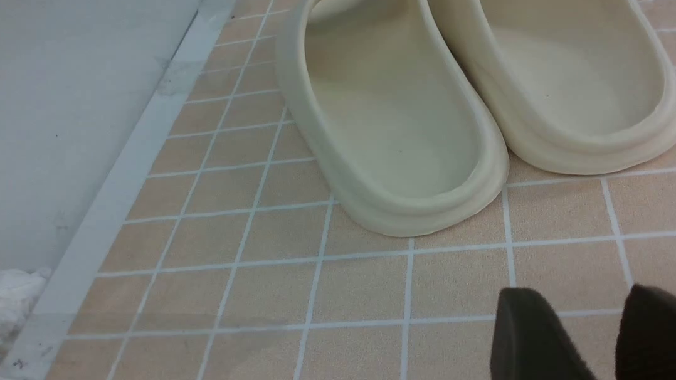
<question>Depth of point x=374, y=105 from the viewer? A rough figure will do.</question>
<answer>roughly 0.32 metres</answer>
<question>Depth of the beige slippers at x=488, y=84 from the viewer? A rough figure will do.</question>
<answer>roughly 0.29 metres</answer>
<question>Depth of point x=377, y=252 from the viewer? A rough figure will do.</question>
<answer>roughly 0.27 metres</answer>
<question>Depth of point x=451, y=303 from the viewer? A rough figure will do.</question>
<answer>roughly 0.24 metres</answer>
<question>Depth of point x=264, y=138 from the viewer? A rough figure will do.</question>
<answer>roughly 0.37 metres</answer>
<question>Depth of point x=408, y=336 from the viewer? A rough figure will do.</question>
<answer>roughly 0.24 metres</answer>
